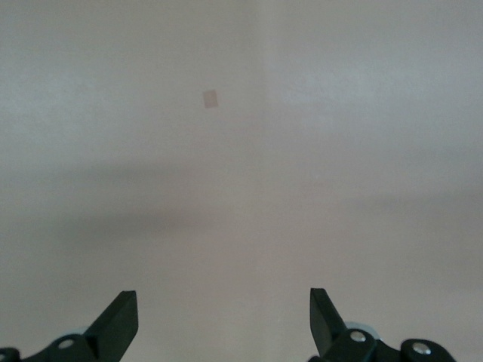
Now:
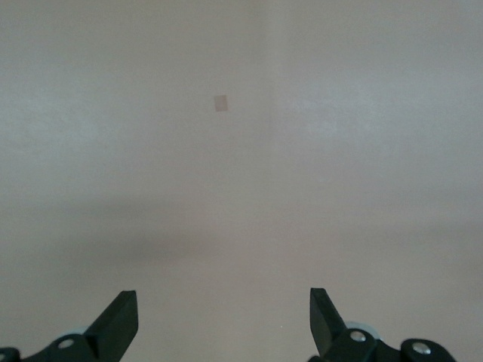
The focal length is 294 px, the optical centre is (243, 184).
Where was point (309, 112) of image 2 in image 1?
[304, 105]
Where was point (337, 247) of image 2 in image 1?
[334, 242]
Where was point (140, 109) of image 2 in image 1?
[126, 108]
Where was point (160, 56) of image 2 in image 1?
[143, 50]
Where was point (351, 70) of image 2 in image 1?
[348, 58]
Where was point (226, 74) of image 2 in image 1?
[214, 67]
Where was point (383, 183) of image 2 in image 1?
[382, 177]
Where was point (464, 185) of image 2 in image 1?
[465, 176]
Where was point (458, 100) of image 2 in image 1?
[462, 87]
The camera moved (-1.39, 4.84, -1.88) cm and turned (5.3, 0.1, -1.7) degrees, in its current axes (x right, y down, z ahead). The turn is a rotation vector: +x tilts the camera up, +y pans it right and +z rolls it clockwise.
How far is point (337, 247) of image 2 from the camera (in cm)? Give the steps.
In image 1: (334, 242)
Lens distortion: small
Without the rotation = (334, 242) rotated by (-5.3, -0.1, 1.7) degrees = (333, 274)
Disparity in y = 274 - 247 = 27 px
Pixels from centre = 274 - 184 = 90 px
Depth = (focal length * move down - pixels from centre * move ahead) / disparity = (294 * 4.84 - 90 * (-1.88)) / 27 = (1422.96 - (-169.2)) / 27 = 1592.16 / 27 = 59.0 cm
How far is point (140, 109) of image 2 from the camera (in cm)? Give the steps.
In image 1: (126, 108)
Lens distortion: small
Without the rotation = (126, 108) rotated by (-5.3, -0.1, 1.7) degrees = (130, 133)
Disparity in y = 133 - 109 = 24 px
Pixels from centre = 133 - 184 = -51 px
Depth = (focal length * move down - pixels from centre * move ahead) / disparity = (294 * 4.84 - (-51) * (-1.88)) / 24 = (1422.96 - 95.88) / 24 = 1327.08 / 24 = 55.3 cm
